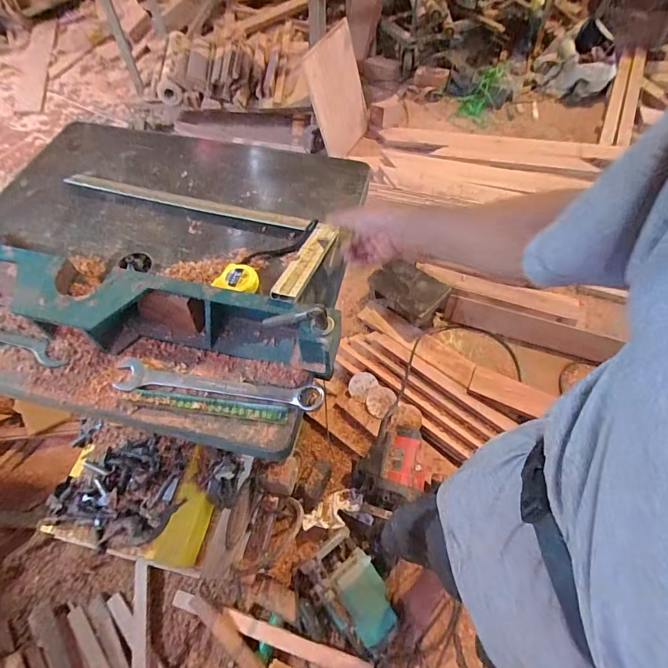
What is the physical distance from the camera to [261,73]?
1931 mm

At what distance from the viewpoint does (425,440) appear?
1276mm

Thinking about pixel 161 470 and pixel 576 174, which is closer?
pixel 161 470

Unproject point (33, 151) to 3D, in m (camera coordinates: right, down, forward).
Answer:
(-1.497, -0.909, 2.038)

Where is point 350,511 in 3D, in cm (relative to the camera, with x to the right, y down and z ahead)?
(4.7, 51.2, 118.3)

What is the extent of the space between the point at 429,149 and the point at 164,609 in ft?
7.11

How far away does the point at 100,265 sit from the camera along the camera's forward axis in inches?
25.51

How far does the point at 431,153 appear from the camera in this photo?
2071 millimetres

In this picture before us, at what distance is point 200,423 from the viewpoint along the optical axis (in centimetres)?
51.6

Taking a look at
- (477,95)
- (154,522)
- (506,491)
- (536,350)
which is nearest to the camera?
(506,491)

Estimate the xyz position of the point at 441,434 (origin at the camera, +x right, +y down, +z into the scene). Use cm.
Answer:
(33.6, 31.4, 128.2)

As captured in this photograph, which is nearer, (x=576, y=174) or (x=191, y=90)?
(x=191, y=90)

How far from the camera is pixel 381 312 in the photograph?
1564 millimetres

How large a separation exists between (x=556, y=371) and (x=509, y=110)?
1.75 metres

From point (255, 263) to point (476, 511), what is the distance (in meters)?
0.46

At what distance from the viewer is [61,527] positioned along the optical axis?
71.6 centimetres

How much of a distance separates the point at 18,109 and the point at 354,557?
269.9 cm

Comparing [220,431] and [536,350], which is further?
[536,350]

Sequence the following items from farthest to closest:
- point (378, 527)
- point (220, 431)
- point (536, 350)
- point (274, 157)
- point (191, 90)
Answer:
point (191, 90), point (536, 350), point (378, 527), point (274, 157), point (220, 431)

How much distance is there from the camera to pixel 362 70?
2.44 meters

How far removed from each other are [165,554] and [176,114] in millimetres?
1962

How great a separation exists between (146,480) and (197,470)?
8.8cm

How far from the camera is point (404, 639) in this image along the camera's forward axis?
1.06 metres
